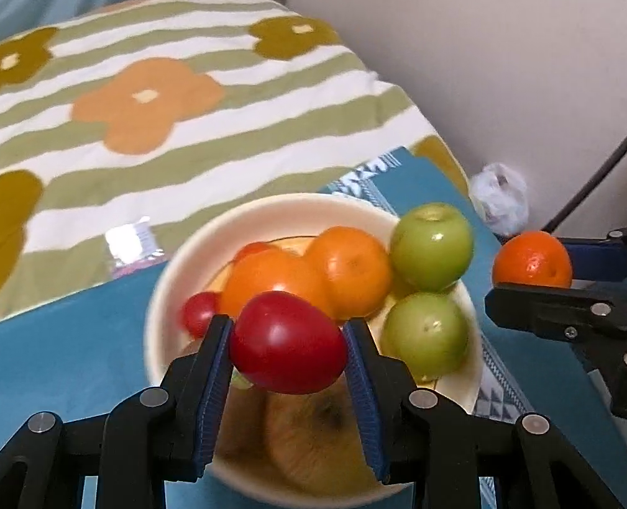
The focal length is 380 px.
[request] Is the small red tomato at (201, 312) nearer to the camera than the surface at (345, 473), or the other way round?
A. the small red tomato at (201, 312)
B. the surface at (345, 473)
[reply] B
[request] Quick one: depth of the surface at (375, 148)?
A. 31.3 centimetres
B. 8.1 centimetres
C. 15.9 centimetres
D. 61.5 centimetres
[reply] D
[request] Give the depth of the surface at (63, 30) relative to the camera.
A. 69.0 centimetres
B. 114.2 centimetres
[reply] A
[request] So how far away from us is the surface at (498, 165) in this picture?
A. 50.3 centimetres
B. 76.9 centimetres
C. 117.6 centimetres
[reply] B
[request] Need the camera-distance difference: the surface at (32, 206) minus the surface at (136, 494).
A. 23.7 centimetres
B. 40.5 centimetres
[reply] B
[request] Find the distance between the surface at (375, 148) and the small red tomato at (201, 312).
A. 48.6 centimetres
B. 27.6 centimetres
C. 8.9 centimetres
D. 15.6 centimetres
[reply] A
[request] Estimate the distance from the camera to the surface at (462, 326).
A. 8.1 centimetres
B. 20.8 centimetres
C. 13.0 centimetres
[reply] B
